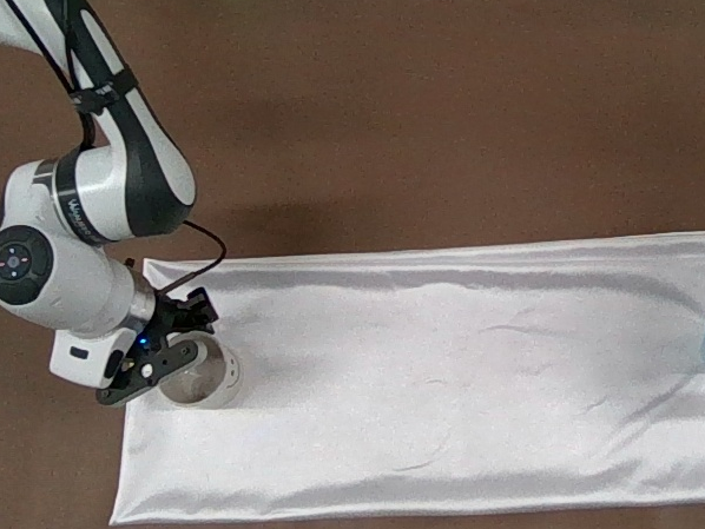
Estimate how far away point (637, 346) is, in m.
1.039
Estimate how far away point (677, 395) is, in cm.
101.9
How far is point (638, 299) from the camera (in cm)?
106.2
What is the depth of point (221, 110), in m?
1.185
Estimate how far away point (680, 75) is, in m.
1.185
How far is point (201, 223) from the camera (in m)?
1.128
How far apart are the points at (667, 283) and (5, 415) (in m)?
0.904
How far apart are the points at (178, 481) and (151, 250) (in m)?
0.321
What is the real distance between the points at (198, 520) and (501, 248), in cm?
52.2
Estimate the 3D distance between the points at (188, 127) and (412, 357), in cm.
49.8
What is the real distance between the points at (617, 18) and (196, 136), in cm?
67.7
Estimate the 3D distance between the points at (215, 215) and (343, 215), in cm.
18.9
